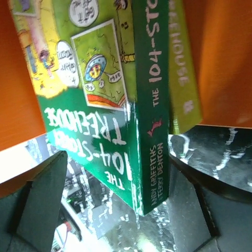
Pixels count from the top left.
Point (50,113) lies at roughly 17 cm from the camera.
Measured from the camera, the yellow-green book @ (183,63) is 11 cm away.
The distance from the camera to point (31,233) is 8 cm.
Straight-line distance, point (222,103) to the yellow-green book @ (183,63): 3 cm.
